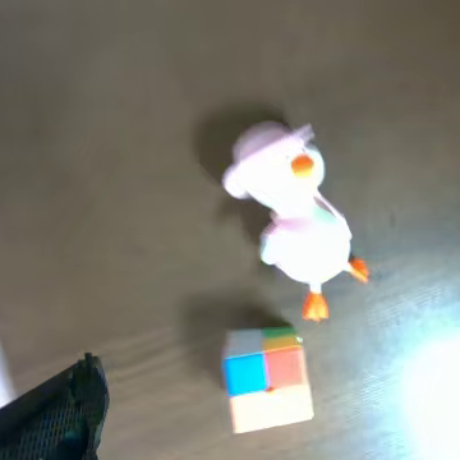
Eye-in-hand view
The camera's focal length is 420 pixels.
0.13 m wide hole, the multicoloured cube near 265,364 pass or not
Yes.

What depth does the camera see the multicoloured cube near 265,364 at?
The multicoloured cube near 265,364 sits 0.263 m from the camera.

